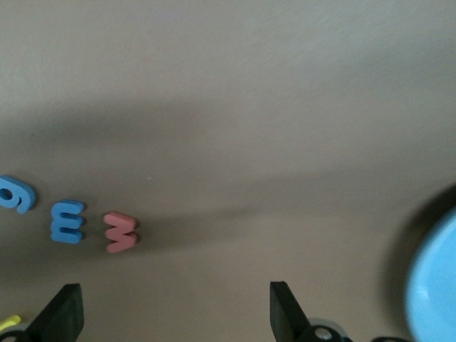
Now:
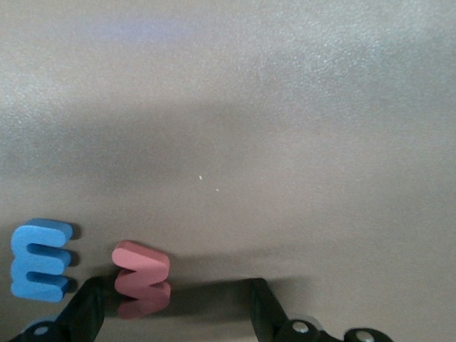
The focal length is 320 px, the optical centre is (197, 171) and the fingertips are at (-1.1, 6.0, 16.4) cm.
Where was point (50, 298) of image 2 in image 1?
[71, 241]
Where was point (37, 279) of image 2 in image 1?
[65, 231]
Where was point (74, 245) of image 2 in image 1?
[84, 213]
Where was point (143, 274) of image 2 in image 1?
[120, 228]
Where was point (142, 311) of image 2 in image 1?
[120, 247]
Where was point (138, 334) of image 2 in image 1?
[120, 256]
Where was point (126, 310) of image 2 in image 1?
[111, 247]
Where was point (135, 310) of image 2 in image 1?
[116, 247]
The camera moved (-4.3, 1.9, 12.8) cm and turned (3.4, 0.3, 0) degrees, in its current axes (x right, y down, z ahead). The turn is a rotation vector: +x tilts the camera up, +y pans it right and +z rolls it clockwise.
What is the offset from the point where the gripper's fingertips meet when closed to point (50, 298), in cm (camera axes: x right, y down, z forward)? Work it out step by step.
Match in image 1: (71, 241)
Lens distortion: small
Corrected for the turn = (71, 241) rotated by (-3.4, -0.3, 0) degrees = (67, 261)
Parallax in y = 261 − 298 = -37 px
Pixels from centre = 261 − 171 = 90 px
Depth = (focal length × move down − pixels from centre × move ahead) / parallax = (320 × 1.9 − 90 × 12.8) / (-37) = (608 − 1152) / (-37) = -544 / (-37) = 14.7 cm
Right of the camera = (x − centre x) × depth / focal length = (50 − 197) × 14.7 / 320 = -6.8 cm
Down from the camera = (y − centre y) × depth / focal length = (298 − 171) × 14.7 / 320 = 5.8 cm
Offset = (right, down, depth) − fingertips = (-6.8, 5.8, 14.7) − (-1.1, 6.0, 16.4) = (-5.7, -0.2, -1.7) cm
Would closing now pinch that exact spot? no
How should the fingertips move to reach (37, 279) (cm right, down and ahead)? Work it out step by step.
Match in image 1: (65, 231)
Lens distortion: small
Corrected for the turn = (65, 231) rotated by (-3.4, -0.3, 0) degrees = (61, 251)
Parallax in y = 251 − 279 = -28 px
Pixels from centre = 251 − 171 = 80 px
Depth = (focal length × move down − pixels from centre × move ahead) / parallax = (320 × 1.9 − 80 × 12.8) / (-28) = (608 − 1024) / (-28) = -416 / (-28) = 14.9 cm
Right of the camera ≈ -7.6 cm
Down from the camera ≈ 5.1 cm
Offset = (right, down, depth) − fingertips = (-7.6, 5.1, 14.9) − (-1.1, 6.0, 16.4) = (-6.5, -0.9, -1.5) cm
Would closing now pinch that exact spot? no
